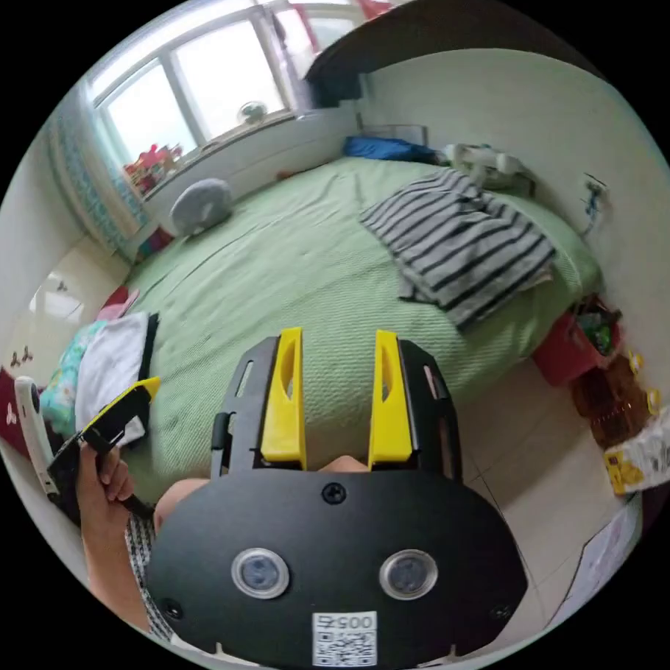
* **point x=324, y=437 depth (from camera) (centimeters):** 27.5
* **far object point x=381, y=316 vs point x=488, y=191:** point x=488, y=191
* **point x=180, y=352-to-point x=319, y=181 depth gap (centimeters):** 45.0
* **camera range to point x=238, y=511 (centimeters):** 3.8
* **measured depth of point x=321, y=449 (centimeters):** 27.9
